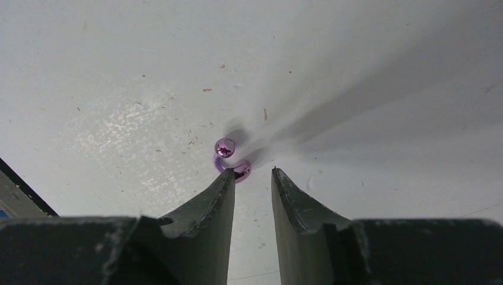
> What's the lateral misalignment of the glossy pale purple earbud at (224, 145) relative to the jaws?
0.7 inches to the left
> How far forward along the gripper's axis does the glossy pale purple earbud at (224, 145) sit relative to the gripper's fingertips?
Approx. 0.8 inches
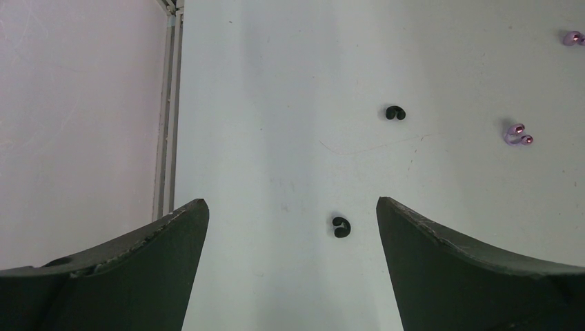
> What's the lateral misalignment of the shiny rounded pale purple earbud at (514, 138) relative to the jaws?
11.1 inches to the right
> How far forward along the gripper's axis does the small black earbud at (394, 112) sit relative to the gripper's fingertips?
Approx. 9.5 inches
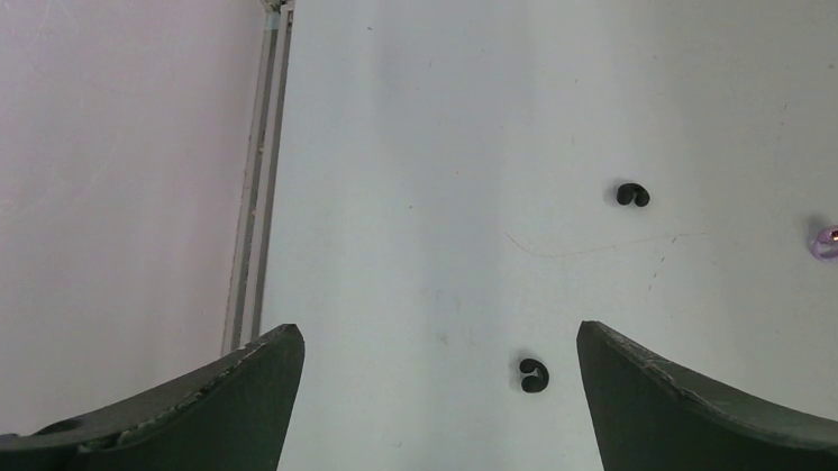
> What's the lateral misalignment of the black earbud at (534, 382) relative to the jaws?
2.8 inches to the right
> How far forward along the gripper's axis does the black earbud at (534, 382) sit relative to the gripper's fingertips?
Approx. 3.7 inches
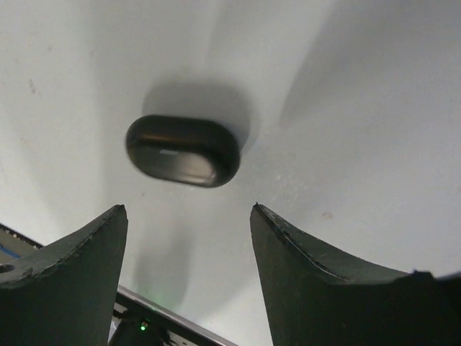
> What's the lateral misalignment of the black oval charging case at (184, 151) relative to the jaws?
0.1 inches to the left
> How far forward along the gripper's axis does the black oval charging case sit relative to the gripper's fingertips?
Approx. 1.1 inches
